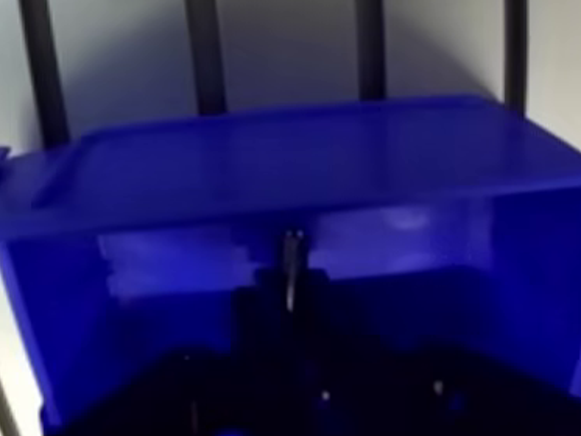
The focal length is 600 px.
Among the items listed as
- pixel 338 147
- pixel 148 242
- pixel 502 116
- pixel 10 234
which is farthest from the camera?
pixel 148 242

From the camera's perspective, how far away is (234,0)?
167mm

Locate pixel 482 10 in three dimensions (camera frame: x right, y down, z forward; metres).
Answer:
(0.063, -0.065, 0.175)

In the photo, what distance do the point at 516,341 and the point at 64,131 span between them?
163 mm

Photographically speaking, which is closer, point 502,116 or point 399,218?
point 502,116

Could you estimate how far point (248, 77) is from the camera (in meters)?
0.177

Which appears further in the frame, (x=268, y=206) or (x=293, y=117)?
(x=293, y=117)

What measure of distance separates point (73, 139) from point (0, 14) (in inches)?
1.82

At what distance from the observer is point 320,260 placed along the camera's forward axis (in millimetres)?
201

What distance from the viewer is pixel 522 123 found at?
0.507 ft

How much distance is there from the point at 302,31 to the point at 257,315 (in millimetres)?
84

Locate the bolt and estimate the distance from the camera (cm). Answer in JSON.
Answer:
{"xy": [293, 260], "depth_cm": 17.6}

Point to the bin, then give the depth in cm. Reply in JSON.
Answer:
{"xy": [306, 170], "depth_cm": 12.6}

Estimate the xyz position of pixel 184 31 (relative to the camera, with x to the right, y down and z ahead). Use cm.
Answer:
(-3.0, -5.5, 16.9)

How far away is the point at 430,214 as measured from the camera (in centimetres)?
19.9

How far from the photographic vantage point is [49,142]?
0.179 m

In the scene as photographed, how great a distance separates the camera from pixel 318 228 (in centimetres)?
19.6

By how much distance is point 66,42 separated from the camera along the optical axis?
6.49 inches

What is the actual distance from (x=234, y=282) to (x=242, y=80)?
68mm
